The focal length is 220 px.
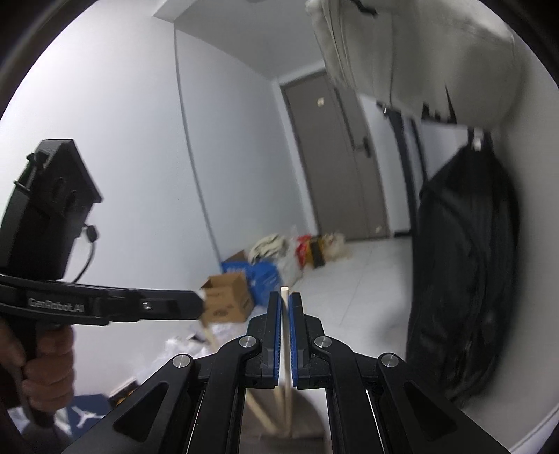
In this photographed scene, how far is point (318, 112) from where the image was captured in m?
2.04

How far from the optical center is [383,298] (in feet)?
3.81

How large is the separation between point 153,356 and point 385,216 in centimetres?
230.7

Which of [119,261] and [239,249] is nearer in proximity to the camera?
[119,261]

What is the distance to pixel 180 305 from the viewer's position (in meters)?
0.12

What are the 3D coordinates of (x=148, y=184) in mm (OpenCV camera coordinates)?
(-721, -302, 943)

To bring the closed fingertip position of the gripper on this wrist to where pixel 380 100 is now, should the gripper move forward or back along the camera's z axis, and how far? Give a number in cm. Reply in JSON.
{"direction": "forward", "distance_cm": 5.7}

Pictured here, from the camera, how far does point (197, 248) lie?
1.21 m

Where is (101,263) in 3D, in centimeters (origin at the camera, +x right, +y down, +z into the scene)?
(-83.1, 9.5, 70.9)

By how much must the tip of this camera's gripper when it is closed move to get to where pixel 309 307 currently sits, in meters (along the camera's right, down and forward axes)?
(0.150, 0.370, 1.157)

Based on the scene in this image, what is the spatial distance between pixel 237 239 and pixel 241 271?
0.40 meters

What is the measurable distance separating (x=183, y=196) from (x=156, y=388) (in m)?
1.26

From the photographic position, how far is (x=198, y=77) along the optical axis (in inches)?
47.03

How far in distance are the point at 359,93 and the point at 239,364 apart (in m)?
0.28

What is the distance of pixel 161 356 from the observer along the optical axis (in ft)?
2.58

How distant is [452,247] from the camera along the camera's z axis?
7.06 inches

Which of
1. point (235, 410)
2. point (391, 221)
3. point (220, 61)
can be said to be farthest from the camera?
point (391, 221)

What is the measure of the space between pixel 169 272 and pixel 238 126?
127.9cm

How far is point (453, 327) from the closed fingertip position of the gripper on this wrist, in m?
0.21

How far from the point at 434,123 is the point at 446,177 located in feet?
0.30

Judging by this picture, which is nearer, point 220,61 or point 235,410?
point 235,410

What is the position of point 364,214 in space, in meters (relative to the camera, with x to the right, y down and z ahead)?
(0.852, -0.294, 2.211)

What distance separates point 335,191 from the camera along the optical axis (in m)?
2.28

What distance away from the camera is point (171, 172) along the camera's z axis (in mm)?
1069

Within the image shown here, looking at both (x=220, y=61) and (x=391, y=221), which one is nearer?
(x=220, y=61)

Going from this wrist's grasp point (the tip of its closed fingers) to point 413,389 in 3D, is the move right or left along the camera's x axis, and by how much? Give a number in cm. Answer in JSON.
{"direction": "right", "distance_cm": 4.3}

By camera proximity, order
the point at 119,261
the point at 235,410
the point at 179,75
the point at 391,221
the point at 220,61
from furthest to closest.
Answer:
the point at 391,221, the point at 220,61, the point at 179,75, the point at 119,261, the point at 235,410
